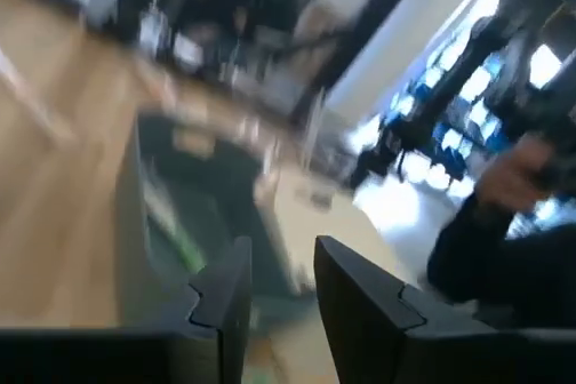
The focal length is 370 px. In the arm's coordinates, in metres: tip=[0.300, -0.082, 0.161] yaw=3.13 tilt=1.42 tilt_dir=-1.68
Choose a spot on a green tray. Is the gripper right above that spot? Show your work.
Green tray: pixel (173, 236)
Going straight down, the gripper lands: below the image
Offset right in the image: about 0.002 m
Offset up in the image: about 0.182 m
Image right, in the arm's axes = (cos(yaw), sin(yaw)) = (cos(3.13), sin(3.13)) = (-1.000, 0.012)
Image up, in the arm's axes = (-sin(yaw), cos(yaw)) = (-0.012, -1.000)
Move = offset right * image right + offset up * image up = 0.002 * (-1.000, 0.012) + 0.182 * (-0.012, -1.000) = (-0.004, -0.182) m
New position = tip + move = (0.300, -0.082) + (-0.004, -0.182) = (0.296, -0.264) m
Length of the move = sqrt((-0.004)^2 + (-0.182)^2) = 0.182 m
Lined up (within 0.02 m)? 0.182 >= 0.02, so no
